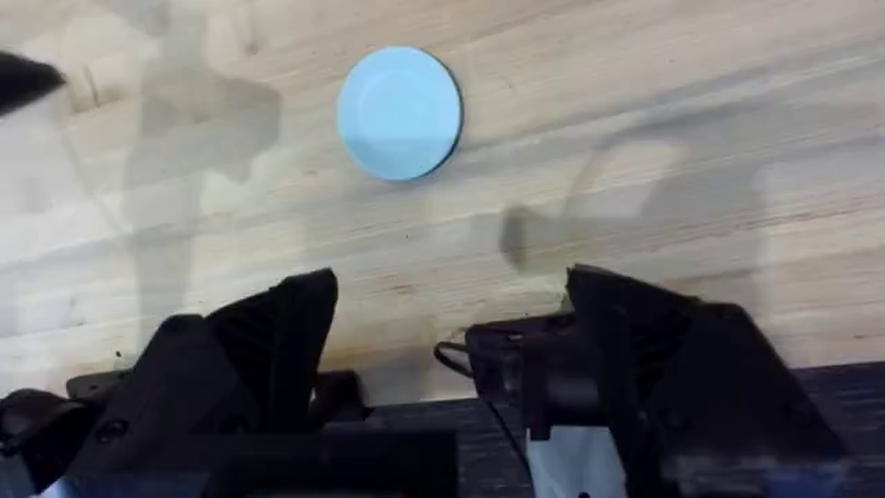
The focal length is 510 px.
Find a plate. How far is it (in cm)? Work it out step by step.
Pixel: (398, 111)
Opposite edges: (399, 46), (399, 180)
Apparent span = 180 − 46 = 134 px
Real span ≈ 11.5 cm
Depth = focal length × real span ÷ apparent span = 510 × 11.5 ÷ 134 = 43.8 cm
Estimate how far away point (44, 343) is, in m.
0.61
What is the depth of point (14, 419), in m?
0.43
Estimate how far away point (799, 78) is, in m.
0.37
